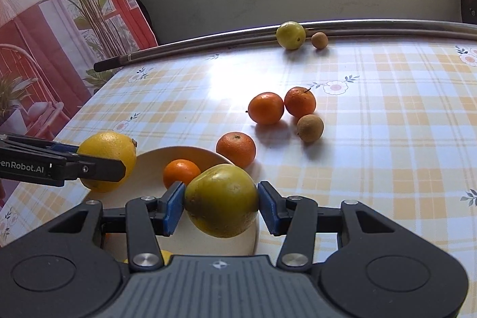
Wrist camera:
narrower than 0.061m, the small brown fruit at pixel column 311, row 125? Write 1 for yes and 0 for no. -> 1
narrower than 0.09m, the yellow fruit at pixel column 220, row 200? Write 1 for yes and 0 for no. -> 1
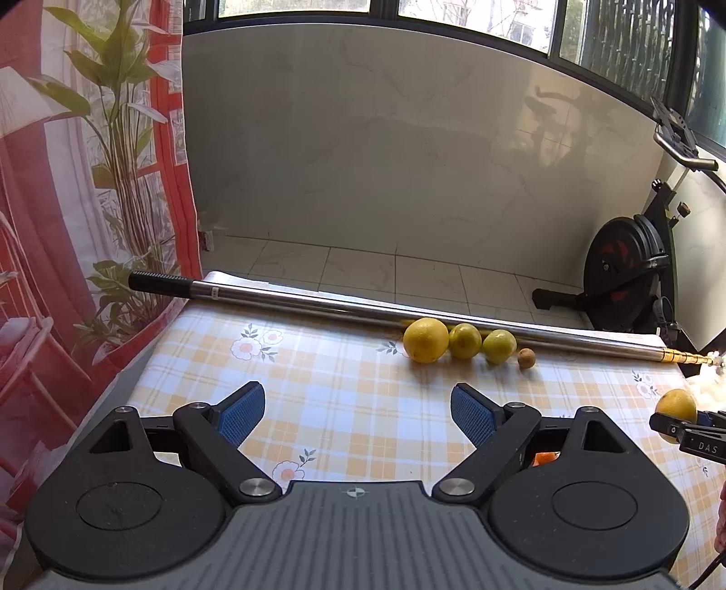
narrower than 0.09m, the lemon at pixel column 427, row 336? Write 1 for yes and 0 for no. -> 1
